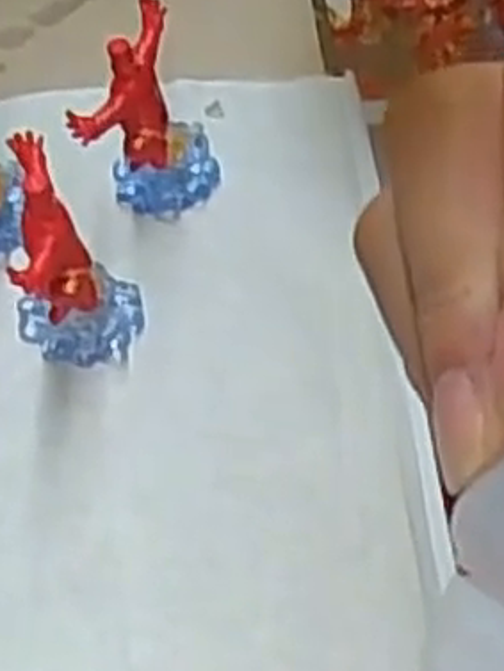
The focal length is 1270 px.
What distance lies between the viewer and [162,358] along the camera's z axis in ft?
1.065

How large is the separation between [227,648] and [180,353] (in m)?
0.085

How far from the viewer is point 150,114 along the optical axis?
35.2cm

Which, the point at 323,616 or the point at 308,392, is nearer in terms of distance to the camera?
the point at 323,616

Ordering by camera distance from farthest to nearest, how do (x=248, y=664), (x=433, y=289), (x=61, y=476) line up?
(x=61, y=476)
(x=248, y=664)
(x=433, y=289)

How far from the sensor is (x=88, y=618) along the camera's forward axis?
0.275 m

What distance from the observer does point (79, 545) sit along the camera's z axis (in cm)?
28.6

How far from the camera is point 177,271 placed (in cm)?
34.9

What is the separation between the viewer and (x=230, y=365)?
31.9cm

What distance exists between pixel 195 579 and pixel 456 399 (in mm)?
143

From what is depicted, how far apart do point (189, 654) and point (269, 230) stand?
0.131 meters

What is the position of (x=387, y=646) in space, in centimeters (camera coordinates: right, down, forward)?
(2.7, 6.3, 26.2)

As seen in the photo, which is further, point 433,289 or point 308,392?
point 308,392

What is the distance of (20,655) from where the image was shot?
10.62 inches

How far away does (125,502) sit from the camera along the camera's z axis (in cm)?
29.2

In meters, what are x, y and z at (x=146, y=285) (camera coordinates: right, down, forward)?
(-0.029, -0.014, 0.343)

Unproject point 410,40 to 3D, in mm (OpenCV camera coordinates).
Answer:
(99, -184, 783)

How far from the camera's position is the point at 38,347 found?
0.333m

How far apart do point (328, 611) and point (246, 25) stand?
9.33 inches

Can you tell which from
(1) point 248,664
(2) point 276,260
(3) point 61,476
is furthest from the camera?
(2) point 276,260

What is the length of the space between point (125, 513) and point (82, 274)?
0.207ft

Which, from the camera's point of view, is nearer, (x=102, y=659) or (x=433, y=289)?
(x=433, y=289)

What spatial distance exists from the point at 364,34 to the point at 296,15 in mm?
369
